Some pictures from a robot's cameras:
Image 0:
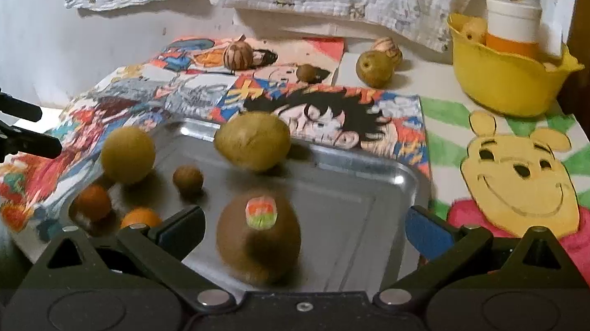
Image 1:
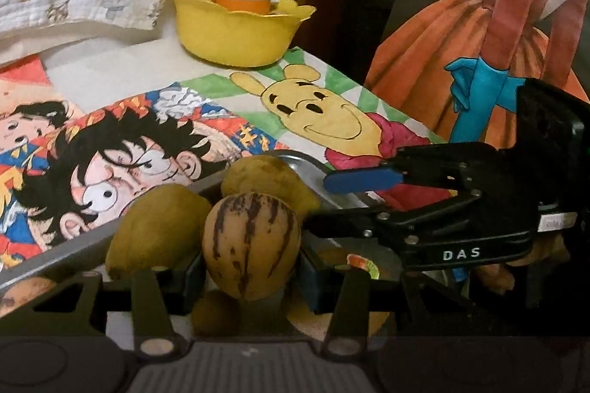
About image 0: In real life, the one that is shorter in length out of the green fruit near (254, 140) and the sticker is the sticker.
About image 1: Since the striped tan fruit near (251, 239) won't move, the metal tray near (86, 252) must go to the right in the image to meet it.
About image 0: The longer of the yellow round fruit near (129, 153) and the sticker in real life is the yellow round fruit.
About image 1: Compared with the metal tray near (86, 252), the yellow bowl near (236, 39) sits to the right in the photo.
